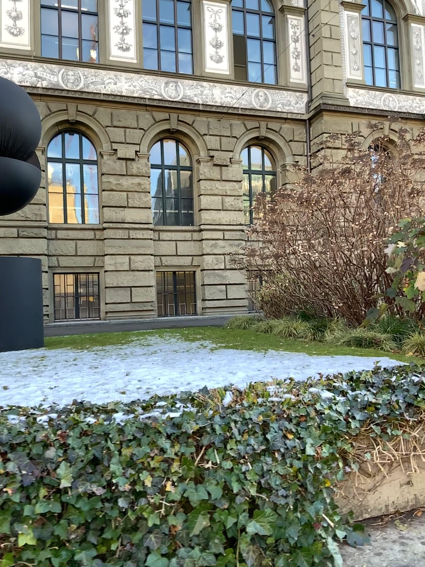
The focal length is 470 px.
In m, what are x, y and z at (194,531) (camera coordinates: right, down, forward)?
(-0.06, 0.93, 1.72)

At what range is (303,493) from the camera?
1.84 meters

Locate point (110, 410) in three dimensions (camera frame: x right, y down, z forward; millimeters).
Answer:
(-434, 570, 2020)

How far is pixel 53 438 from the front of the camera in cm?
174

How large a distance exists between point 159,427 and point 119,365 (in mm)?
2449

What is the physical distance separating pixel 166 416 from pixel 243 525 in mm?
524

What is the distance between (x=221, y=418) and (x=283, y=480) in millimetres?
350

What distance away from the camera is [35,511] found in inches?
61.9

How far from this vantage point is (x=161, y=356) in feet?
15.9

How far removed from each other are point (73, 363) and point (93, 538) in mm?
3089

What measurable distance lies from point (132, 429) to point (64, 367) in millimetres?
2626

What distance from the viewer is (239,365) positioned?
4137 mm

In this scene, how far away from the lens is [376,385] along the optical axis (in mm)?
2432

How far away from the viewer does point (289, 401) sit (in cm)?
219

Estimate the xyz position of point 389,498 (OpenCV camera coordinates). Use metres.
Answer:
(0.85, 1.06, 2.25)

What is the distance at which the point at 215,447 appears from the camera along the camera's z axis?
1.85 metres

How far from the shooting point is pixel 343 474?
2.10 m
